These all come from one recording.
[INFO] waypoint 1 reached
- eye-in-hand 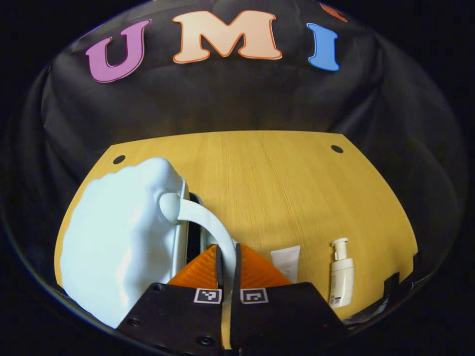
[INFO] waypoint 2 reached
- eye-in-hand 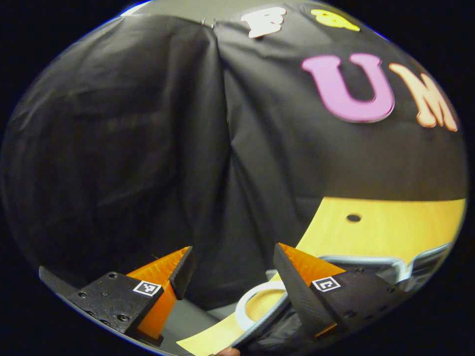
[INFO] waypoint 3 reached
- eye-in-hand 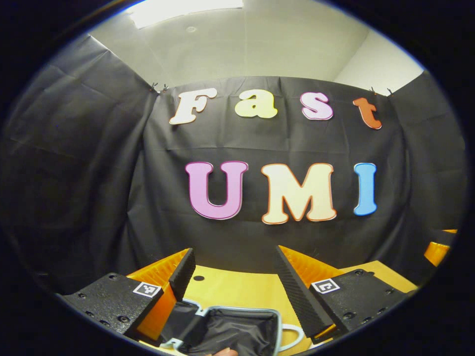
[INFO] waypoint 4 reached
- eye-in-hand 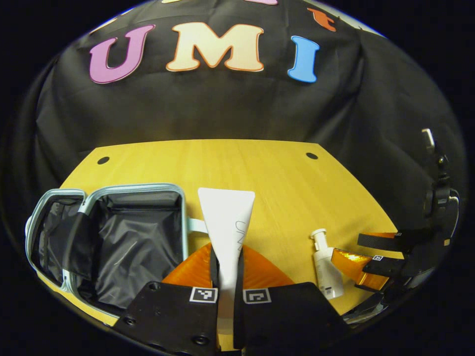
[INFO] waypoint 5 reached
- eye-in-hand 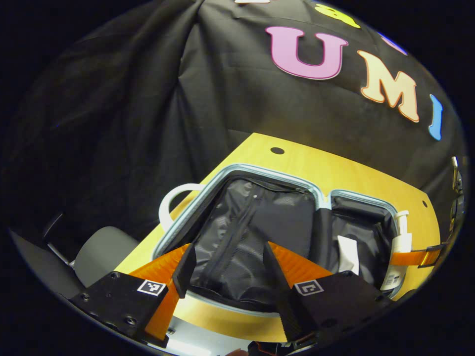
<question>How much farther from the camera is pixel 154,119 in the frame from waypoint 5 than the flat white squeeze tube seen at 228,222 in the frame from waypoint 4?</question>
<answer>0.435 metres</answer>
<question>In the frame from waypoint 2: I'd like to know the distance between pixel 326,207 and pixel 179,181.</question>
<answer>0.520 metres</answer>
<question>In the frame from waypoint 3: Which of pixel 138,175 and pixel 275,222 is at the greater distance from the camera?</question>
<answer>pixel 138,175</answer>
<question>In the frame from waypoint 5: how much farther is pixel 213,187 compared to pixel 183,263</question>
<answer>0.200 metres</answer>
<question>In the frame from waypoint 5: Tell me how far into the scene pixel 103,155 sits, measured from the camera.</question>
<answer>0.447 metres</answer>
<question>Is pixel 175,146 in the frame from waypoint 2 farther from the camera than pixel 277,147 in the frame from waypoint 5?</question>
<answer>no</answer>
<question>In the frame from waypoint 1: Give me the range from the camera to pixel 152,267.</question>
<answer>0.101 metres</answer>
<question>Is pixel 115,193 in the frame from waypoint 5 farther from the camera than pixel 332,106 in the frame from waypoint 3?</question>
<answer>no</answer>
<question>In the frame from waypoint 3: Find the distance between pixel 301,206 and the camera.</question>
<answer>0.653 metres</answer>
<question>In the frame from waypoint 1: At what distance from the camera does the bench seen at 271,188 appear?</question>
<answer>0.360 metres</answer>
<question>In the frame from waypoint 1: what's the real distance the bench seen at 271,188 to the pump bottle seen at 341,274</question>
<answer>0.263 metres</answer>
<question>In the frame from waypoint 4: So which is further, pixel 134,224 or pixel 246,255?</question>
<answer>pixel 134,224</answer>
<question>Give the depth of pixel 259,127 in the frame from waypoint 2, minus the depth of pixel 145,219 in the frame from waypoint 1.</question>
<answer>0.467 metres</answer>
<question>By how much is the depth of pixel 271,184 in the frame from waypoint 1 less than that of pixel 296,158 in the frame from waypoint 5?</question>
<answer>0.175 metres</answer>
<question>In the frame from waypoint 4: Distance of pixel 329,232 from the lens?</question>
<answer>0.315 metres</answer>
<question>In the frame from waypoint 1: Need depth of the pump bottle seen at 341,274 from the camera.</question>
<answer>0.175 metres</answer>
